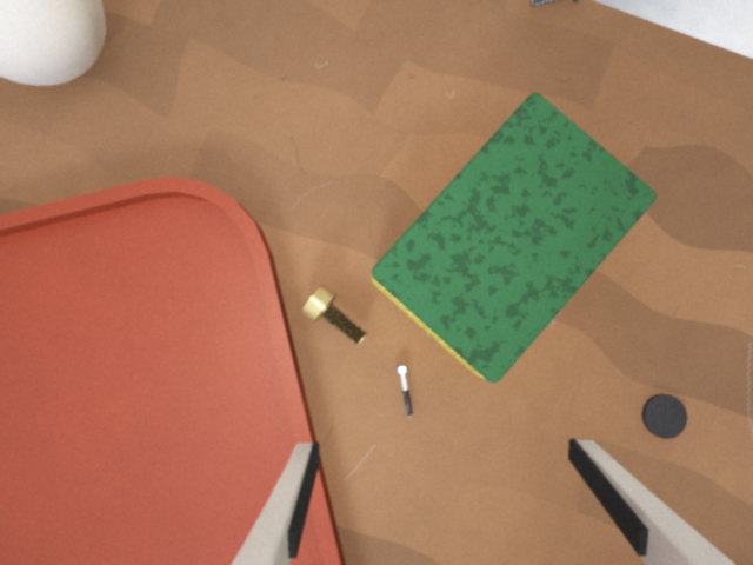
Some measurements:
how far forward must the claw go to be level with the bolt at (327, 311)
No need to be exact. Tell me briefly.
6 centimeters or so.
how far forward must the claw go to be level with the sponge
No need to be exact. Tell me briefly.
5 centimeters or so.
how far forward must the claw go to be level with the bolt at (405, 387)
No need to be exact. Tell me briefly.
6 centimeters or so.
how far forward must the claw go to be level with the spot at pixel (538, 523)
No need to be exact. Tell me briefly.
5 centimeters or so.
